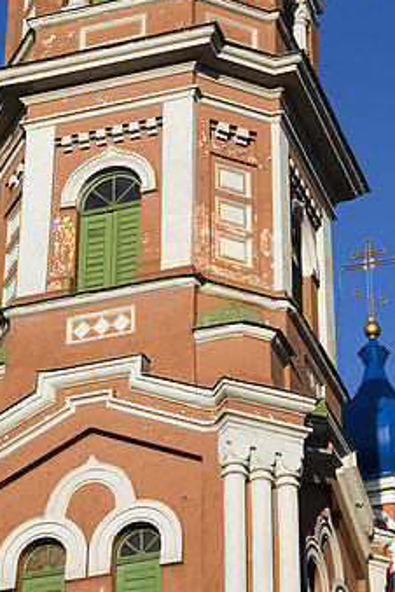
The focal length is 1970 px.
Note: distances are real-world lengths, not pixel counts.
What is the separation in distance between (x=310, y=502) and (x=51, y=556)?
240cm

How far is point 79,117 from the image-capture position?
1945 cm

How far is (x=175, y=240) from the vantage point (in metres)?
18.3

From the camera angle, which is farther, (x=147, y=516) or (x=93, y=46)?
(x=93, y=46)

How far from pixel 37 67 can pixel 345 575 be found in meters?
5.82

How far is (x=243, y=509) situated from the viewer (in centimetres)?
1626

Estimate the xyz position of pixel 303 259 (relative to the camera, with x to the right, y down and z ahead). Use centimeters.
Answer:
(107, -37, 1989)

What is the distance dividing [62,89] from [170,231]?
225 cm

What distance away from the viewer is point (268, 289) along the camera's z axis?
1843cm

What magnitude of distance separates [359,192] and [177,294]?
410 cm

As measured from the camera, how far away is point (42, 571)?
17.0m

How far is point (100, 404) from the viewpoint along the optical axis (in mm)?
17449

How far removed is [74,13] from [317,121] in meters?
2.72

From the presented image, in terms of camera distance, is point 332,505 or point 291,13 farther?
point 291,13

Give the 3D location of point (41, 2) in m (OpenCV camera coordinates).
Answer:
(-1.63, -3.06, 20.49)

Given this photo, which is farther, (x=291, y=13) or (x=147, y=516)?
(x=291, y=13)

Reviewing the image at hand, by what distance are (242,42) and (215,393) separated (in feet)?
14.8

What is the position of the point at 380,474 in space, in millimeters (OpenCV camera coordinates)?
(2766, 2699, 29891)

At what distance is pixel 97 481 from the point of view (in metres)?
17.1

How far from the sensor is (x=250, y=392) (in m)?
16.9

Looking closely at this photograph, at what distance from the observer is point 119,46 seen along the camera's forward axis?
63.3ft
